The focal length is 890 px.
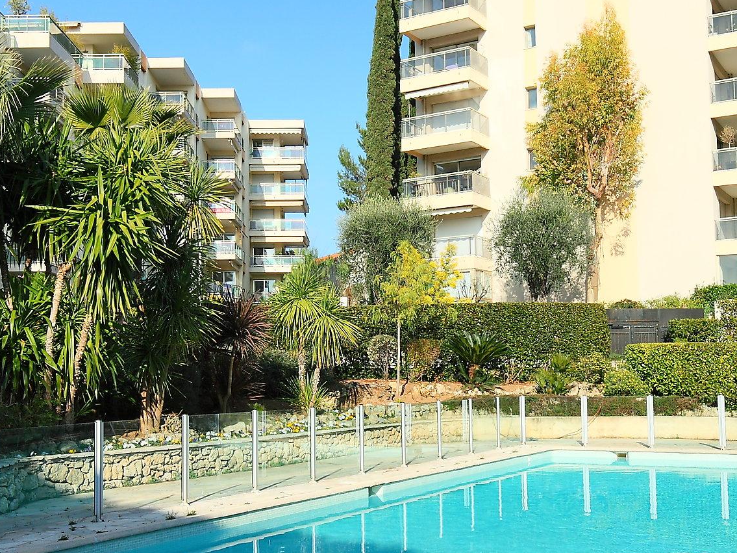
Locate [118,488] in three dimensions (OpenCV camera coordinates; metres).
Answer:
(-3.34, 2.83, 11.72)

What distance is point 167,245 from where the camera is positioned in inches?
559

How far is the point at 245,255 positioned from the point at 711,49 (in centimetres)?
3019

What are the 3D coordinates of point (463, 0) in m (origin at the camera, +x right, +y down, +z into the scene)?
(3.77, -10.95, 36.19)

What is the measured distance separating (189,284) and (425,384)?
10741 millimetres

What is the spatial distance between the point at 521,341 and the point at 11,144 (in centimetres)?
1559

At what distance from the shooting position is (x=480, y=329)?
2505 centimetres

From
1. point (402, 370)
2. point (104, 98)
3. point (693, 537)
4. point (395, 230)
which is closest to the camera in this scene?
point (693, 537)

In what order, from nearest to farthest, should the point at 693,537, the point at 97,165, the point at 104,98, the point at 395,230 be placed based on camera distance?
1. the point at 693,537
2. the point at 97,165
3. the point at 104,98
4. the point at 395,230

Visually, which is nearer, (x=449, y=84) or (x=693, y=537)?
(x=693, y=537)

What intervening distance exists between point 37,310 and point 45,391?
1.21 m

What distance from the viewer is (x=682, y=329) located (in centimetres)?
2492

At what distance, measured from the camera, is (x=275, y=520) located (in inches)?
448

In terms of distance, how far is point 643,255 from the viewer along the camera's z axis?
32306 millimetres

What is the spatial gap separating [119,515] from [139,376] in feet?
13.5

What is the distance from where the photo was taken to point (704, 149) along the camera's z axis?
3154 centimetres

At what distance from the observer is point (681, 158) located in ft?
105

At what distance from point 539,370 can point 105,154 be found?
46.3 ft

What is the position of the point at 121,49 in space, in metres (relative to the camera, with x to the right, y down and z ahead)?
(-12.25, -11.18, 44.52)

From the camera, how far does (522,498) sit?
13.9 meters

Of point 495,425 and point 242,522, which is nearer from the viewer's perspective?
point 242,522

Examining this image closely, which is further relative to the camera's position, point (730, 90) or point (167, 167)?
point (730, 90)

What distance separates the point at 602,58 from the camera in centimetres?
3129
